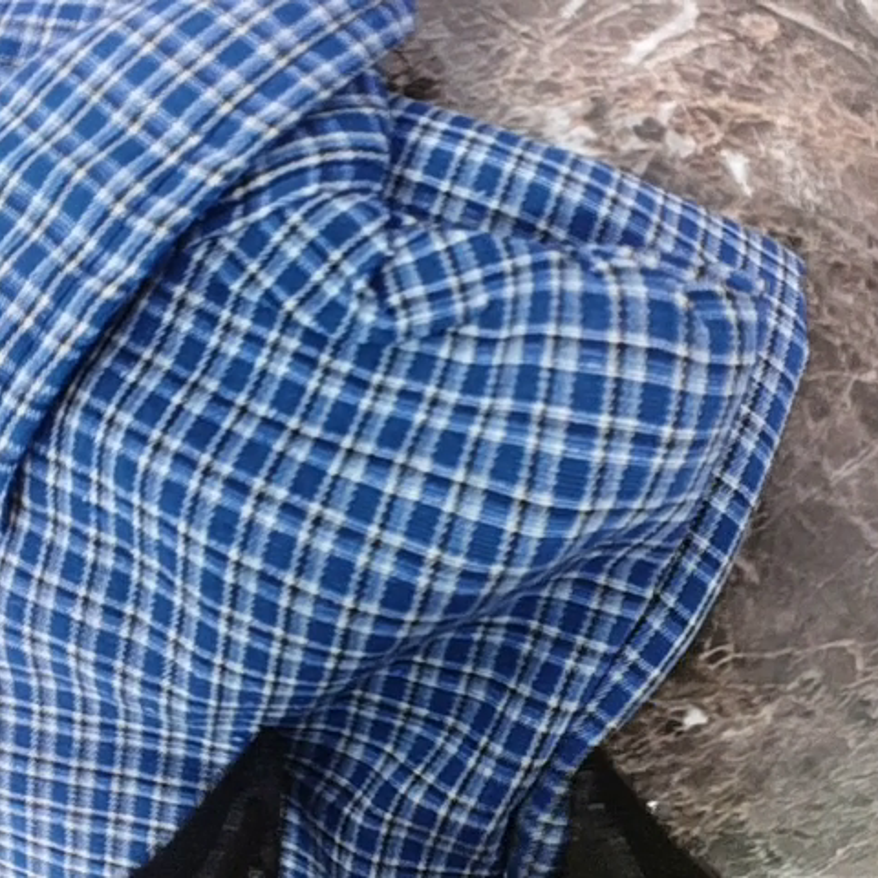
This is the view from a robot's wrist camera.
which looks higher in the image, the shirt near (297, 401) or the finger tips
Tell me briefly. In the image, the shirt near (297, 401) appears higher than the finger tips.
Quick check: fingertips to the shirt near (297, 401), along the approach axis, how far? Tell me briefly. Looks like 0.5 centimetres.
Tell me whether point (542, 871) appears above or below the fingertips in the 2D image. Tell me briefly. In the 2D image, point (542, 871) is below the fingertips.
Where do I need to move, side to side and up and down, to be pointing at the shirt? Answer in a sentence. Move the gripper 1.4 centimetres to the left and 6.0 centimetres up.
